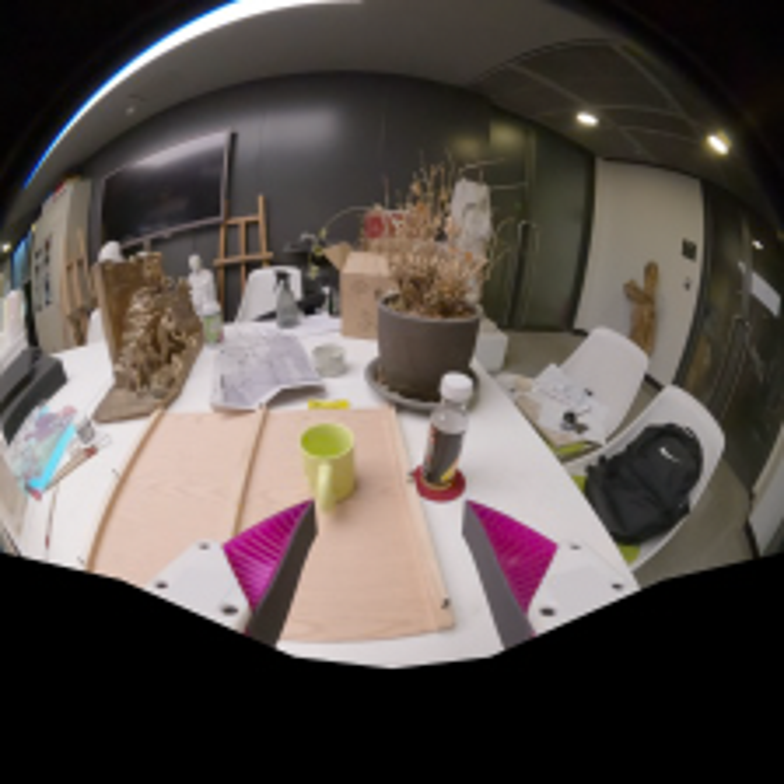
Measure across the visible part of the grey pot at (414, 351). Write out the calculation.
Real size ≈ 19.0 cm
Edges: (380, 343), (469, 358)
Size in pixels = √((469 - 380)² + (358 - 343)²) = 90 px
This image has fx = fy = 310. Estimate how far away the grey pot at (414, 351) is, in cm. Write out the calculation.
Distance = focal length × real size / size in pixels = 310 × 19.0 / 90 = 65.4 cm
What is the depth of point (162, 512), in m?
0.355
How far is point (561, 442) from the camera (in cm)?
98.3
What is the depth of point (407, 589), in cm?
32.0
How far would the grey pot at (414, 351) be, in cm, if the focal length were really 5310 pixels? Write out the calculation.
Distance = focal length × real size / size in pixels = 5310 × 19.0 / 90 = 1121.0 cm
